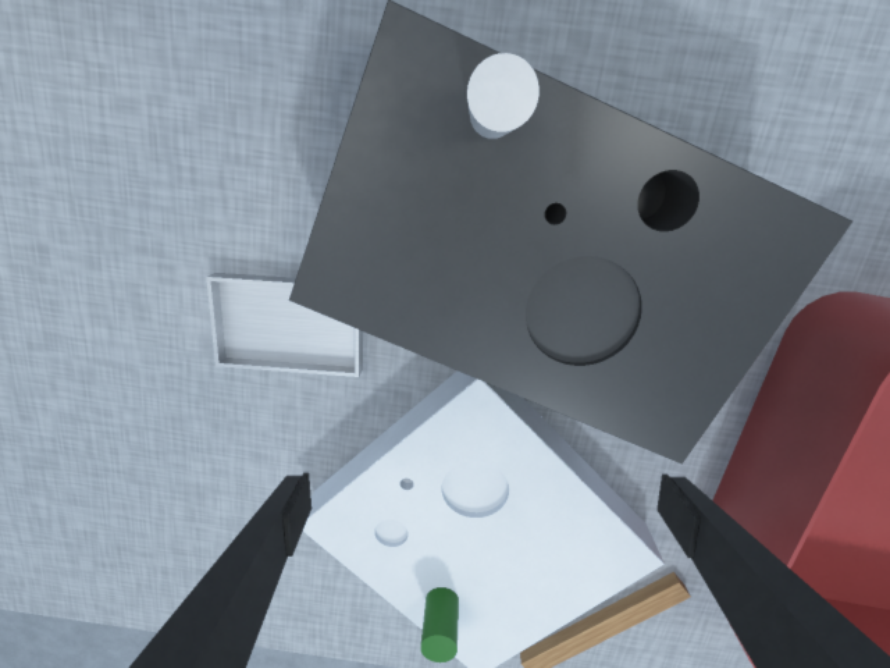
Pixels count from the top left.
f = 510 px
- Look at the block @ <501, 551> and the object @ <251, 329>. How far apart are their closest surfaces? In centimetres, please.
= 4
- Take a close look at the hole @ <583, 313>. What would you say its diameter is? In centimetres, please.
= 4
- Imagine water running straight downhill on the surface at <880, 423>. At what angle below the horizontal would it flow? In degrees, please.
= 0
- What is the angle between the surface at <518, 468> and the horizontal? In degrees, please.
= 0
